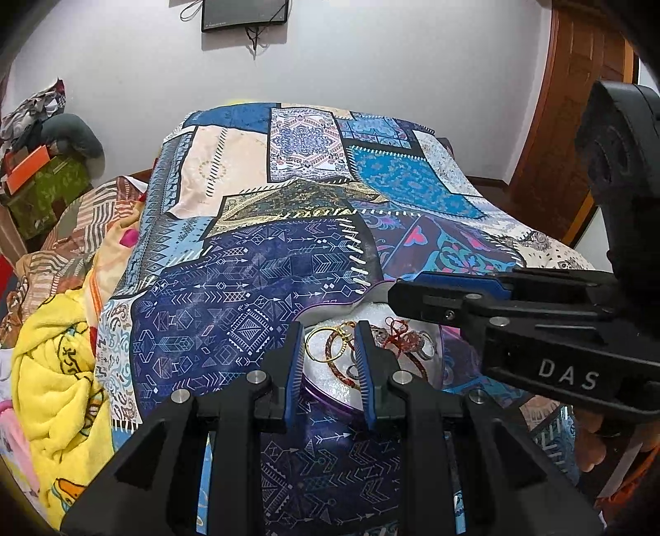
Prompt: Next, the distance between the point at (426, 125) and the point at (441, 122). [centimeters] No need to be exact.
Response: 12 centimeters

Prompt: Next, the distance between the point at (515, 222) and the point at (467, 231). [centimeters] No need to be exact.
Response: 21 centimeters

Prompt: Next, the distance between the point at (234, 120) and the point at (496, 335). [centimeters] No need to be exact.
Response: 63 centimeters

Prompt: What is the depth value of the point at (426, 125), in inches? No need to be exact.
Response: 53 inches

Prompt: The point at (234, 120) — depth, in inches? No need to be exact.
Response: 19 inches

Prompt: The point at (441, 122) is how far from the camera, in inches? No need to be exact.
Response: 53 inches

